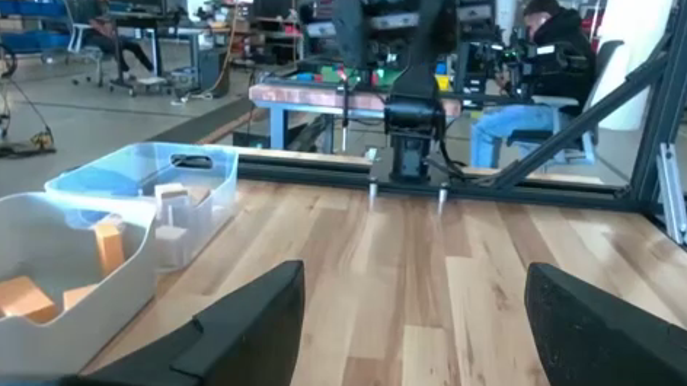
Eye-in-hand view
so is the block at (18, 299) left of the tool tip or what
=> Yes.
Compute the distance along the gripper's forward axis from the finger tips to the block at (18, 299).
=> Approximately 21.3 centimeters.
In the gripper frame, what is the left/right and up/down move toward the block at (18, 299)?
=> 28.9 centimeters left, 13.5 centimeters down.
